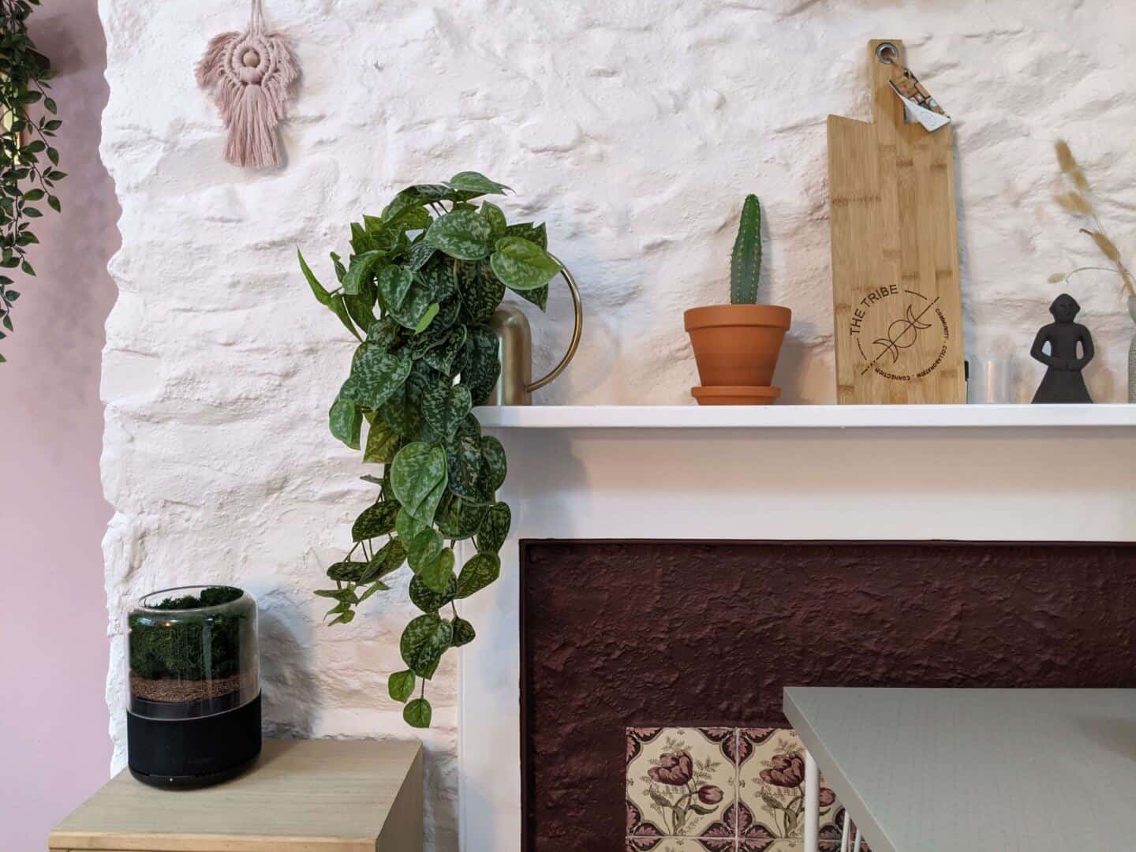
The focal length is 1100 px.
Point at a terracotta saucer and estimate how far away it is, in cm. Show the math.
Pixel: (735, 395)
Endpoints: (691, 394), (779, 395)
Size in pixels = √((779 − 691)² + (395 − 394)²) = 88 px
Actual size ≈ 11.6 cm
Distance = focal length × actual size ÷ size in pixels = 1100 × 11.6 ÷ 88 = 145.0 cm
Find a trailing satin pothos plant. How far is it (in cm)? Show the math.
Pixel: (427, 403)
Endpoints: (409, 722), (441, 185)
Size in pixels = √((441 − 409)² + (722 − 185)²) = 538 px
Actual size ≈ 66.2 cm
Distance = focal length × actual size ÷ size in pixels = 1100 × 66.2 ÷ 538 = 135.4 cm
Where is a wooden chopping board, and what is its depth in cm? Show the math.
Pixel: (893, 253)
Endpoints: (883, 39), (903, 400)
Size in pixels = √((903 − 883)² + (400 − 39)²) = 362 px
Actual size ≈ 49.3 cm
Distance = focal length × actual size ÷ size in pixels = 1100 × 49.3 ÷ 362 = 149.8 cm
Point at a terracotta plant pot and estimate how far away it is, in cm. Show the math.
Pixel: (738, 343)
Endpoints: (694, 353), (787, 330)
Size in pixels = √((787 − 694)² + (353 − 330)²) = 96 px
Actual size ≈ 12.5 cm
Distance = focal length × actual size ÷ size in pixels = 1100 × 12.5 ÷ 96 = 143.2 cm
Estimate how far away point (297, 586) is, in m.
1.589
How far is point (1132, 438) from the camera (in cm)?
151.1
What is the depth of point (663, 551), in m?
1.560
